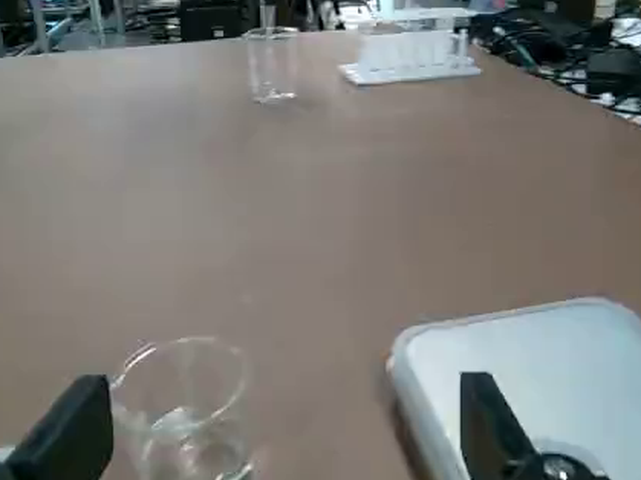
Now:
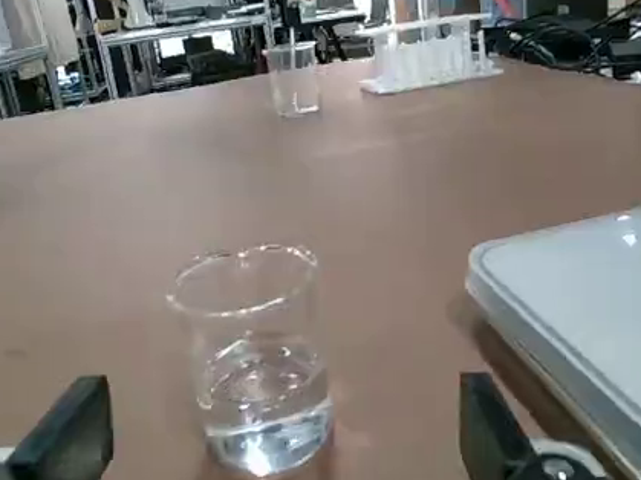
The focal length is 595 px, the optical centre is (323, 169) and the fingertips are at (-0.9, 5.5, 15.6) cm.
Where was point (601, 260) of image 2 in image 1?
[510, 364]
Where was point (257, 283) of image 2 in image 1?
[195, 375]
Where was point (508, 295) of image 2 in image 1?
[420, 398]
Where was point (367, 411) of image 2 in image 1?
out of view
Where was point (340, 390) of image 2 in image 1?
[262, 458]
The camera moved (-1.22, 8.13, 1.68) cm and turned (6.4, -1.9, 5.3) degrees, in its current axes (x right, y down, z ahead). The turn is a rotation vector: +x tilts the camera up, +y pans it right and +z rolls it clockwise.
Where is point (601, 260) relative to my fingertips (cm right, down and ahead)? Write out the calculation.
Same point in image 1: (510, 364)
Lens distortion: small
Corrected for the turn = (510, 364) rotated by (-6.4, 1.9, -5.3) degrees = (562, 423)
Shift in y = 423 - 260 = 163 px
Pixels from centre = 423 - 169 = 254 px
Depth = (focal length * move down - pixels from centre * move ahead) / shift = (595 * 8.13 - 254 * 1.68) / 163 = (4837.35 - 426.72) / 163 = 4410.63 / 163 = 27.1 cm
Right of the camera = (x - centre x) * depth / focal length = (601 - 323) * 27.1 / 595 = 12.7 cm
Down from the camera = (y - centre y) * depth / focal length = (260 - 169) * 27.1 / 595 = 4.1 cm
Offset = (right, down, depth) - fingertips = (12.7, 4.1, 27.1) - (-0.9, 5.5, 15.6) = (13.6, -1.4, 11.5) cm
Is that point where the fingertips would close? no
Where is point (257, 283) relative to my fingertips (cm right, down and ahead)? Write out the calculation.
Same point in image 1: (195, 375)
Lens distortion: small
Corrected for the turn = (195, 375) rotated by (-6.4, 1.9, -5.3) degrees = (233, 462)
Shift in y = 462 - 283 = 179 px
Pixels from centre = 462 - 169 = 293 px
Depth = (focal length * move down - pixels from centre * move ahead) / shift = (595 * 8.13 - 293 * 1.68) / 179 = (4837.35 - 492.24) / 179 = 4345.11 / 179 = 24.3 cm
Right of the camera = (x - centre x) * depth / focal length = (257 - 323) * 24.3 / 595 = -2.7 cm
Down from the camera = (y - centre y) * depth / focal length = (283 - 169) * 24.3 / 595 = 4.7 cm
Offset = (right, down, depth) - fingertips = (-2.7, 4.7, 24.3) - (-0.9, 5.5, 15.6) = (-1.8, -0.8, 8.7) cm
Is that point where the fingertips would close? no
